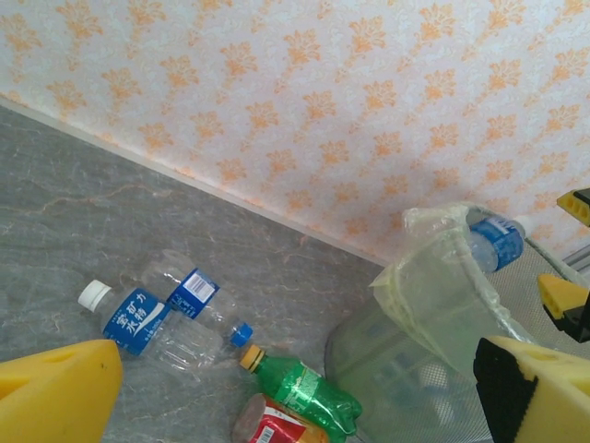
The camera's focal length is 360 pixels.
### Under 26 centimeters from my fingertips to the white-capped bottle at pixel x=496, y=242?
No.

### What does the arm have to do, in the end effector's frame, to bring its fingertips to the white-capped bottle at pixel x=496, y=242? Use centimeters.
The gripper should go 24.4 centimeters to the right, 14.0 centimeters down and 31.7 centimeters forward.

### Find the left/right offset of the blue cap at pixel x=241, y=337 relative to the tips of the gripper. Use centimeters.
6.9 centimeters to the left or so.

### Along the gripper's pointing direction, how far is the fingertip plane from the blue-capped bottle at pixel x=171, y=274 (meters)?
0.299 meters along the approach axis.

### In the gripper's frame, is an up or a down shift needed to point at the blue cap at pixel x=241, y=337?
In the end effector's frame, the vertical direction toward the blue cap at pixel x=241, y=337 is down.

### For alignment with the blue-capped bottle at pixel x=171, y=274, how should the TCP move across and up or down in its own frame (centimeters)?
To center the blue-capped bottle at pixel x=171, y=274 on the tool axis, the gripper moves 15.2 centimeters to the left and 17.8 centimeters down.

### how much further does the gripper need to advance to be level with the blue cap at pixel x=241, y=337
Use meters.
Approx. 0.282 meters.

